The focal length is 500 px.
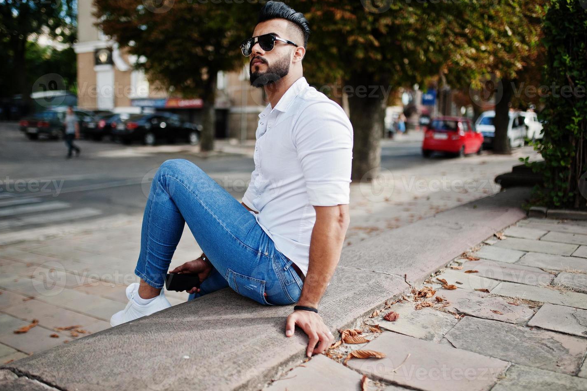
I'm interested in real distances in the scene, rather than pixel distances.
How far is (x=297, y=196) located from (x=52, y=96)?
46.9m

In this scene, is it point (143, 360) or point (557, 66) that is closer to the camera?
point (143, 360)

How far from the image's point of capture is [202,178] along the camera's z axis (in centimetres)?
253

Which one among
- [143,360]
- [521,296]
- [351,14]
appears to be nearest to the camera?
[143,360]

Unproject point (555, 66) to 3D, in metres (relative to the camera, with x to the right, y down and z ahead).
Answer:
(2.87, -1.41, 5.46)

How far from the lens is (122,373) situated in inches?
76.6

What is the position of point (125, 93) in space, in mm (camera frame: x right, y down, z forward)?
(-12731, -7731, 38081)

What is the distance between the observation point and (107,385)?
1862 mm

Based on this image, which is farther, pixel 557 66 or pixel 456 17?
pixel 456 17

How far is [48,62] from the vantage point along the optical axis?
51339 mm

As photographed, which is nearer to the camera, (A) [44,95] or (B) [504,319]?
(B) [504,319]

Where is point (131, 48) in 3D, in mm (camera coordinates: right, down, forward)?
(-6259, -5656, 19344)

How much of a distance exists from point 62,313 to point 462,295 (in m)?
3.30

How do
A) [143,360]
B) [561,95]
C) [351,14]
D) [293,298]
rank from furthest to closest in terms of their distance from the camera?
1. [351,14]
2. [561,95]
3. [293,298]
4. [143,360]

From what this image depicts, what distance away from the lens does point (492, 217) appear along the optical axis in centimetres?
533

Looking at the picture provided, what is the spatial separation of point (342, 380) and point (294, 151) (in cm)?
104

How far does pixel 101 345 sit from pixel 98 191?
10046 millimetres

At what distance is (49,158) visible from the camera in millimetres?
18751

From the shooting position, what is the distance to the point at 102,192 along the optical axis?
37.3ft

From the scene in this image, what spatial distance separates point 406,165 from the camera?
19.1m

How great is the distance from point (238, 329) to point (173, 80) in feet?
64.6

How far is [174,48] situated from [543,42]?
15.3m

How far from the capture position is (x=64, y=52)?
49.5 metres
